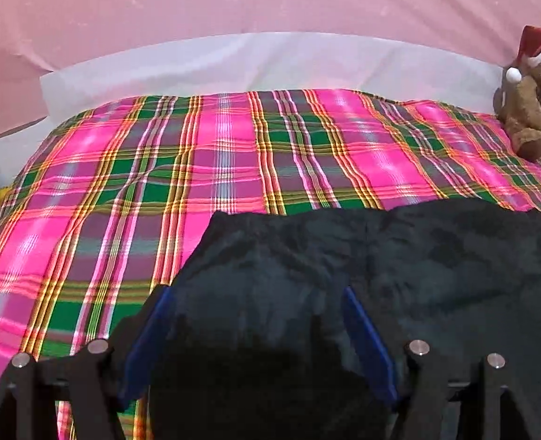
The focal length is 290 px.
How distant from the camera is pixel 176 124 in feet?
1.659

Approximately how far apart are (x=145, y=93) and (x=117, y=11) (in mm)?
233

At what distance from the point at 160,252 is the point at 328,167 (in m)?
0.286

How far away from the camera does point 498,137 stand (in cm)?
60.2

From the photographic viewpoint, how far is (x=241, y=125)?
51.6cm

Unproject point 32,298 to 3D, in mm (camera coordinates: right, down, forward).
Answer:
(-258, 89, 228)

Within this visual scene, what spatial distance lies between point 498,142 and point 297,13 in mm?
615

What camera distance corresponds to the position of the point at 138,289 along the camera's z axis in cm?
26.4

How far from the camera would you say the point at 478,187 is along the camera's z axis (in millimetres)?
432

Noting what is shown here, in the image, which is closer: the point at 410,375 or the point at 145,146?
the point at 410,375

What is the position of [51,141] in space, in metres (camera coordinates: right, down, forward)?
(-0.474, -0.167, 0.479)

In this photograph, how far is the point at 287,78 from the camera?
64.5cm

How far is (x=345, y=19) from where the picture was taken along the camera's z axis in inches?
21.59

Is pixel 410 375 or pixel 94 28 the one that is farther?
pixel 94 28

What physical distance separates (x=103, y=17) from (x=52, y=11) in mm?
163

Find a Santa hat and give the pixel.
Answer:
(534, 43)

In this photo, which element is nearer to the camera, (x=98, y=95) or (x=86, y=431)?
(x=86, y=431)

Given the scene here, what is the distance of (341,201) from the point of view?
0.387 metres
